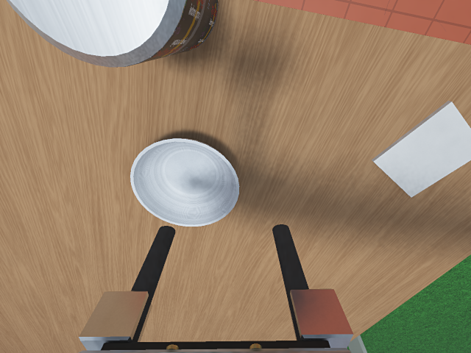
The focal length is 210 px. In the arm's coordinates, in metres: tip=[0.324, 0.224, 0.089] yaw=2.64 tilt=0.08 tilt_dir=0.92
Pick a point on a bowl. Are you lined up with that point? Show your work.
Bowl: at (185, 182)
Going straight down, the gripper lands at: (227, 173)
Offset right in the picture ~ -0.052 m
Offset up in the picture ~ -0.020 m
Picture right, in the arm's axes = (cos(yaw), sin(yaw)) = (cos(2.64), sin(2.64)) = (-0.877, 0.481)
Picture up, in the arm's axes = (-sin(yaw), cos(yaw)) = (-0.481, -0.877)
Move = offset right * picture right + offset up * picture up = -0.052 * (-0.877, 0.481) + (-0.020) * (-0.481, -0.877) = (0.055, -0.007) m
Goal = tip + move = (0.324, 0.224) + (0.055, -0.007) = (0.379, 0.217) m
Length of the move = sqrt(0.055**2 + (-0.007)**2) = 0.055 m
Lined up (within 0.02 m)? 0.055 >= 0.02, so no
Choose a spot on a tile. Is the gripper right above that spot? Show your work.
Tile: at (427, 151)
Going straight down, the gripper lands at: (227, 173)
Offset right in the picture ~ 0.215 m
Offset up in the picture ~ 0.018 m
Picture right, in the arm's axes = (cos(yaw), sin(yaw)) = (cos(2.64), sin(2.64)) = (-0.877, 0.481)
Picture up, in the arm's axes = (-sin(yaw), cos(yaw)) = (-0.481, -0.877)
Move = offset right * picture right + offset up * picture up = 0.215 * (-0.877, 0.481) + 0.018 * (-0.481, -0.877) = (-0.197, 0.088) m
Goal = tip + move = (0.324, 0.224) + (-0.197, 0.088) = (0.127, 0.312) m
Length of the move = sqrt((-0.197)**2 + 0.088**2) = 0.216 m
Lined up (within 0.02 m)? 0.216 >= 0.02, so no
